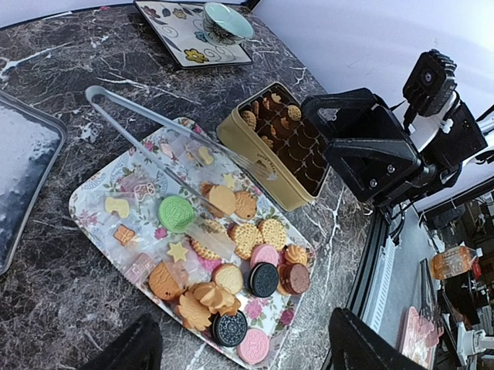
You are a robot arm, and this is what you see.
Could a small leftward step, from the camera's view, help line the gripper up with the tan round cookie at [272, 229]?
no
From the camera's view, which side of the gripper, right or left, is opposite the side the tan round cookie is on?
left
